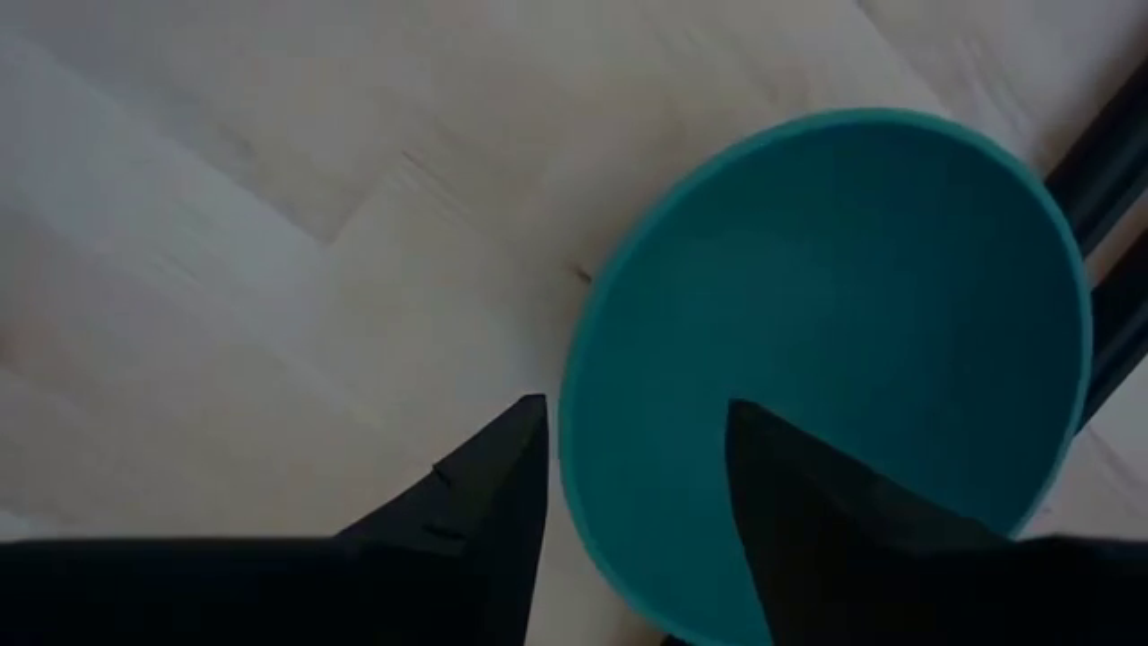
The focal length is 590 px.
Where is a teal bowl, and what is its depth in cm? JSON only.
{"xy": [843, 359], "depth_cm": 20.6}
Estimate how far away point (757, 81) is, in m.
0.202
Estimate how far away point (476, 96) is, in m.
0.186
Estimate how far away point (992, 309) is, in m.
0.178
